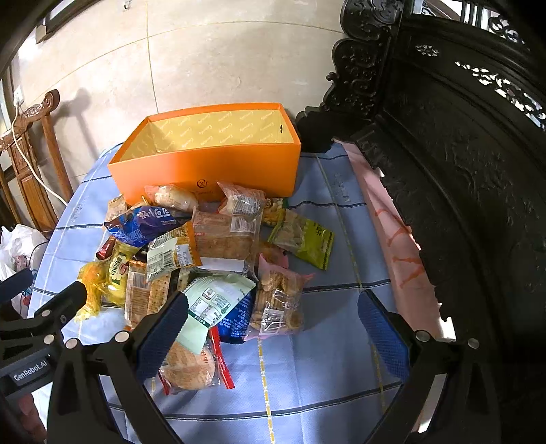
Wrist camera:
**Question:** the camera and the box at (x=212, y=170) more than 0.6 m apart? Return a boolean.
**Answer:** False

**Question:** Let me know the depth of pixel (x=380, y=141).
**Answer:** 0.404 m

